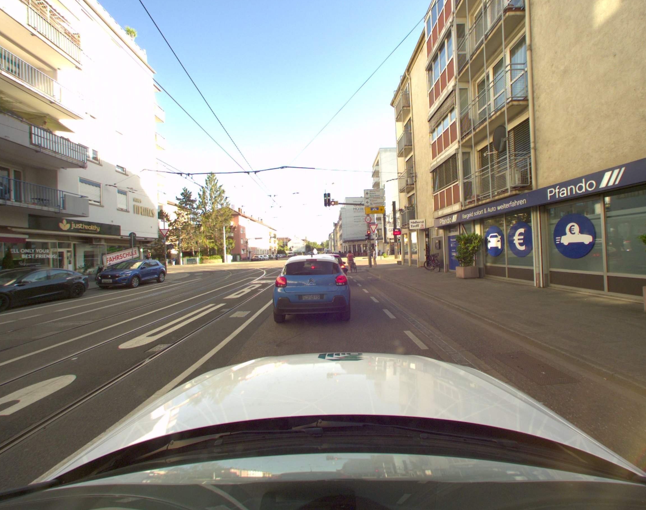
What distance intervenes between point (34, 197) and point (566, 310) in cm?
2377

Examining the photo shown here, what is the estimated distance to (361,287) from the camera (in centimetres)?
1144

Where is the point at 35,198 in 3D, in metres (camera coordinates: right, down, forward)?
(-15.89, -3.11, 15.88)

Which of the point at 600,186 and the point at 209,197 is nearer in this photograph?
the point at 600,186

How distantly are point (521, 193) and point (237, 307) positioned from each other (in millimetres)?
9168

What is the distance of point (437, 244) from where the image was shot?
15.5 meters

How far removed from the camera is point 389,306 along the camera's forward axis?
7.52 meters

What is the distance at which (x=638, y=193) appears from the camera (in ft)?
21.9

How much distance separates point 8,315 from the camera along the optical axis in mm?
9319

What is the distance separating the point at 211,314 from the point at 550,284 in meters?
9.61

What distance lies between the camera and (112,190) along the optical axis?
19981mm

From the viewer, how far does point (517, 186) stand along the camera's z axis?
838 centimetres

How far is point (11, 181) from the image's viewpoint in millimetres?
14855

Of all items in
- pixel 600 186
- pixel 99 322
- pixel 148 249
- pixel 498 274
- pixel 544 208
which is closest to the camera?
pixel 600 186

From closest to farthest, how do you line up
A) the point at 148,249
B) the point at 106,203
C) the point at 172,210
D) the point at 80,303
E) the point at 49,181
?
the point at 80,303 → the point at 49,181 → the point at 106,203 → the point at 148,249 → the point at 172,210

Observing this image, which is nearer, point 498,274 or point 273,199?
point 498,274

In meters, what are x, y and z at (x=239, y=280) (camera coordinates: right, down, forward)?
(-4.80, 1.46, 16.07)

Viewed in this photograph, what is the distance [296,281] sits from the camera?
5776mm

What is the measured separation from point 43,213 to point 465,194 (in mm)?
20591

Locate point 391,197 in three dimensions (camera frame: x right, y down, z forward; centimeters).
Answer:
(1616, -1312, 6171)

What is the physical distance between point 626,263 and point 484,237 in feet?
17.1

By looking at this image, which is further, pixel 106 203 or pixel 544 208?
pixel 106 203

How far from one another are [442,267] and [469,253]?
4195 millimetres
